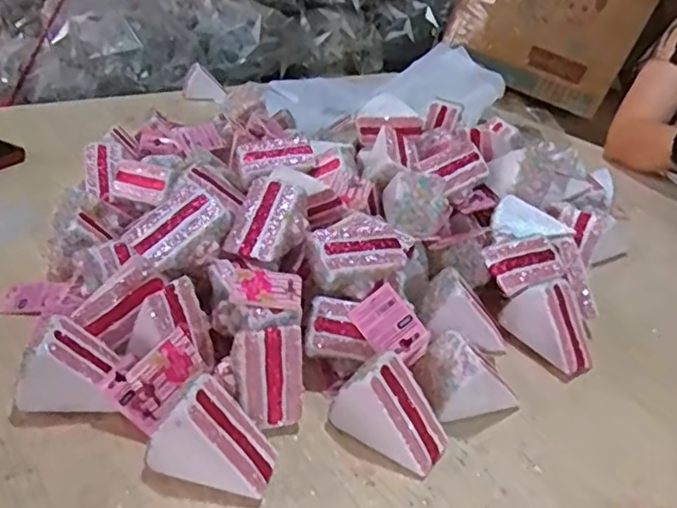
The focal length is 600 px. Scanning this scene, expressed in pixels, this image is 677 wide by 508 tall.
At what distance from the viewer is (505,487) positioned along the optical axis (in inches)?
19.01

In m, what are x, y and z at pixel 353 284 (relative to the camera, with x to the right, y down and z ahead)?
(0.013, 0.028, 0.563)

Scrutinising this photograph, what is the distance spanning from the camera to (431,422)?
0.505 metres

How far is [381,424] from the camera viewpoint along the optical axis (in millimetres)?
475

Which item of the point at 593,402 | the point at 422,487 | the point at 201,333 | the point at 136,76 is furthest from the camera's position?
the point at 136,76

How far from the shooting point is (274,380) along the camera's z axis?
479 millimetres

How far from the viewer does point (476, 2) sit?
262.1 centimetres

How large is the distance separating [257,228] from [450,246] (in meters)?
0.224

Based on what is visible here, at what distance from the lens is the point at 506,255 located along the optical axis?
24.95 inches

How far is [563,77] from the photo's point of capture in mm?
2574

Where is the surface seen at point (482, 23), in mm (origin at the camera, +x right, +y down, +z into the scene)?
(603, -975, 2599)

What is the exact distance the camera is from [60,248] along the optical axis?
2.022 feet

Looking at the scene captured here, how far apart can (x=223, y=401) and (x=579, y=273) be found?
0.435 metres

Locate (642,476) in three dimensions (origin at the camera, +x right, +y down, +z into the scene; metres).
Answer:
(0.247, 0.181, 0.518)

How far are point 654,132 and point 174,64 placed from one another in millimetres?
1890

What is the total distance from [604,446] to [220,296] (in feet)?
1.168

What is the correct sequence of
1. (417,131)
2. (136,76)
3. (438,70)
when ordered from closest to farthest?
1. (417,131)
2. (438,70)
3. (136,76)

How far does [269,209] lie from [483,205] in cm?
30.5

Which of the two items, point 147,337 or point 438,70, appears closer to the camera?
point 147,337

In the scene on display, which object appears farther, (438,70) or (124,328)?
(438,70)

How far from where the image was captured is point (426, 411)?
0.507 m

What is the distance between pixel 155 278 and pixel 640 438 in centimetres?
45.1

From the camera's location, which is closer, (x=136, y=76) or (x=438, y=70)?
(x=438, y=70)
